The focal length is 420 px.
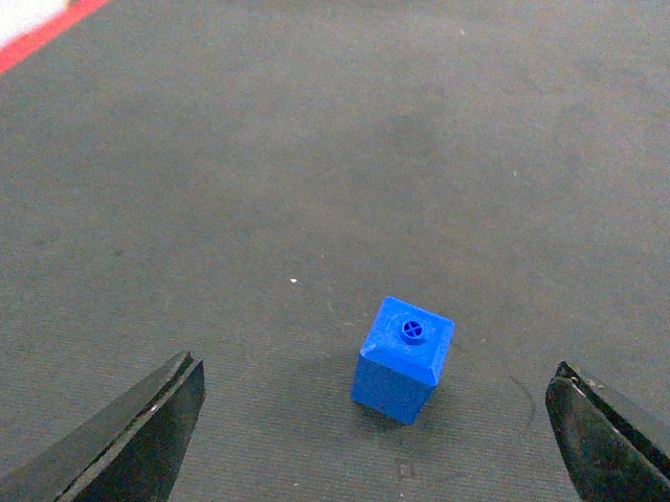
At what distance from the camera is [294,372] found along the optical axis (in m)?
0.291

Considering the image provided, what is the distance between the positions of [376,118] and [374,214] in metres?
0.180

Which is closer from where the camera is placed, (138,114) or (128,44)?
(138,114)

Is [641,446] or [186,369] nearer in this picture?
[641,446]

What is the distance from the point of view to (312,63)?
61.4 cm

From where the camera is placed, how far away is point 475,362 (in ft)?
1.004

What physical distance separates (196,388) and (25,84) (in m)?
0.604

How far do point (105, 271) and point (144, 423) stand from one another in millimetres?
304

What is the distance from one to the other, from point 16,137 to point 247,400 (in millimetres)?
399

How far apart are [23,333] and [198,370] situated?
0.905 feet

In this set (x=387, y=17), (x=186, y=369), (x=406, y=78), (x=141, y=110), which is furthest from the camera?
(x=387, y=17)

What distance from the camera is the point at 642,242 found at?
0.409 m

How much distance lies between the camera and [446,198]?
429mm

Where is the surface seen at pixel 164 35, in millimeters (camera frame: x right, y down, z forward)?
(-274, -350, 641)

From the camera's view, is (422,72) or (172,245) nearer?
(172,245)

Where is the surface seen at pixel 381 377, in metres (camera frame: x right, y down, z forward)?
(0.021, 0.065, 0.238)

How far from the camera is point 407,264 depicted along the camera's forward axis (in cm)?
36.4

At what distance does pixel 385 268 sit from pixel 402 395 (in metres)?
0.138

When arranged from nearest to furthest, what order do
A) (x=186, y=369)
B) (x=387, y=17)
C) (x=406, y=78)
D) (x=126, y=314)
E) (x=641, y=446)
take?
1. (x=641, y=446)
2. (x=186, y=369)
3. (x=126, y=314)
4. (x=406, y=78)
5. (x=387, y=17)

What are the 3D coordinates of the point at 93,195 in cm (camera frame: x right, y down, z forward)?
(-23.5, -6.4, 39.5)

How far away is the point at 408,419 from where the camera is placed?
10.33 inches

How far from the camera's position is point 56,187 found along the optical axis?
1.306 feet

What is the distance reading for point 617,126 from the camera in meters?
0.562
